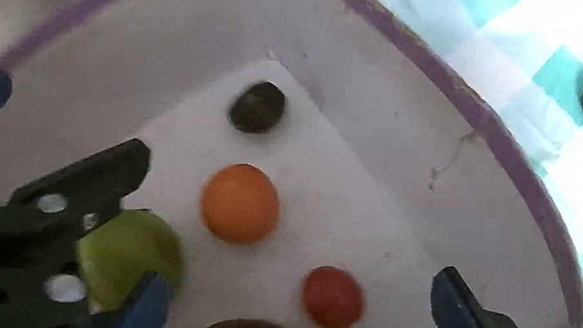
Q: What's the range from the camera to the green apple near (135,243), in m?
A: 0.185 meters
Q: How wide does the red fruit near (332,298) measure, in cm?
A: 3.1 centimeters
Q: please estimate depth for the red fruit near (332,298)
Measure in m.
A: 0.196 meters
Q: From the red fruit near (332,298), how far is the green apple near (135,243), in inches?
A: 4.1 inches
